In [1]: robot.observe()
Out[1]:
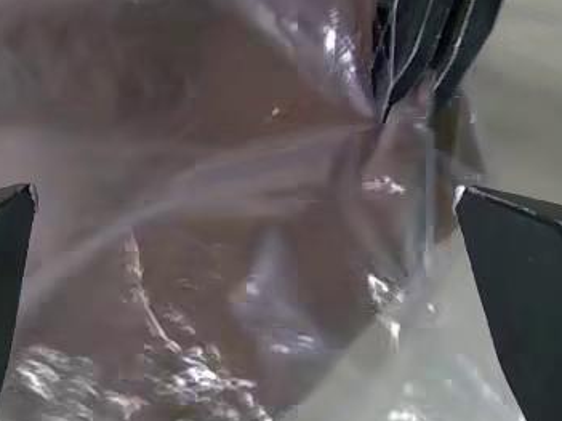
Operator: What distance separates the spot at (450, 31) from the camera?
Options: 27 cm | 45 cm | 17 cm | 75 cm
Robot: 17 cm
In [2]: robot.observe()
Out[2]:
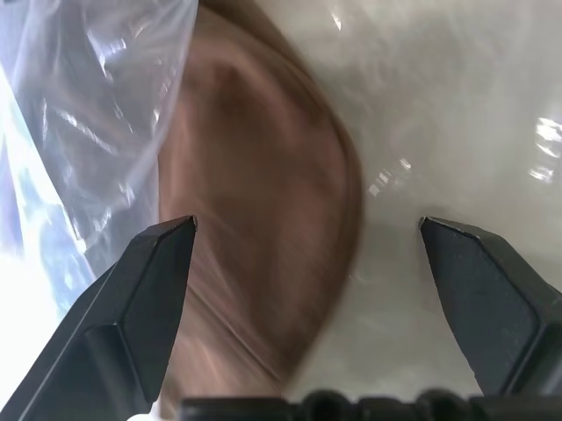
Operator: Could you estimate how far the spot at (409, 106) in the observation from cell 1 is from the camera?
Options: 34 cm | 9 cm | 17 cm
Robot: 17 cm
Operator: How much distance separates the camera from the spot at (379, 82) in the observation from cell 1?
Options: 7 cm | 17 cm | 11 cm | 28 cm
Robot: 17 cm
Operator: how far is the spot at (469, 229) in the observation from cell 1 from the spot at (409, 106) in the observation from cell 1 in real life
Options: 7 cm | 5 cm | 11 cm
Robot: 7 cm
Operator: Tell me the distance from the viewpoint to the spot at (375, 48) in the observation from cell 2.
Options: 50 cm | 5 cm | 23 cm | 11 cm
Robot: 11 cm
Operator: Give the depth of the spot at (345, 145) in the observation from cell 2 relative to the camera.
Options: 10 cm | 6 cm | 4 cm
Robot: 10 cm
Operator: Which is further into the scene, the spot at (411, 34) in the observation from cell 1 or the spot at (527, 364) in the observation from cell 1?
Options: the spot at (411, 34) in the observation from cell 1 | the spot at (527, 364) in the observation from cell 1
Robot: the spot at (411, 34) in the observation from cell 1
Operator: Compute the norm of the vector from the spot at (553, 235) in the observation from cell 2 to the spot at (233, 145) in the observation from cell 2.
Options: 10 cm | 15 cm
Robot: 10 cm
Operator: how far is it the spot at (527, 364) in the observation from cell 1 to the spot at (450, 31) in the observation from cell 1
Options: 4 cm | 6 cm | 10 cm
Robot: 10 cm
